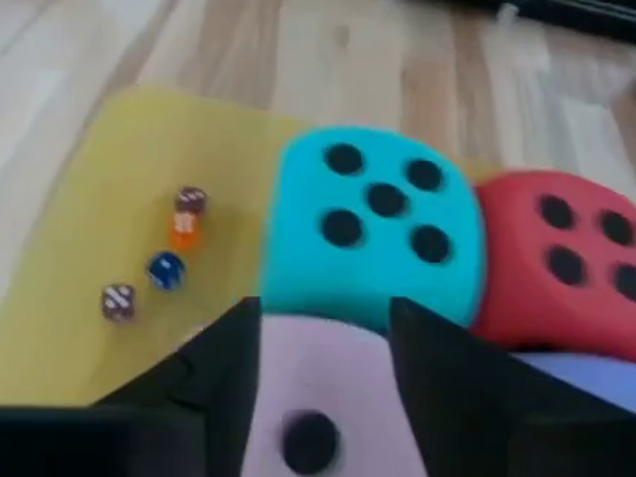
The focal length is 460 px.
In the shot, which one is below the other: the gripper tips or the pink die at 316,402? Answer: the pink die at 316,402
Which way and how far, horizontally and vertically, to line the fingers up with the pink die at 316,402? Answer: 0.1 inches left, 1.3 inches down
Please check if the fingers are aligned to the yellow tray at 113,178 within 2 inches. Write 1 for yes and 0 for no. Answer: 0
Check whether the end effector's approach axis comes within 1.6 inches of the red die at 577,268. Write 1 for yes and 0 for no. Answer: 0
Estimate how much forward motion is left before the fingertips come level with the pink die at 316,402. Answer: approximately 0.3 inches
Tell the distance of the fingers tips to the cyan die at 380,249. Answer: approximately 2.2 inches
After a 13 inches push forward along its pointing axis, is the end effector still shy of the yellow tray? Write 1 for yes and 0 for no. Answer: 0
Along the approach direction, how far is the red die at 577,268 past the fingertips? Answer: approximately 2.2 inches
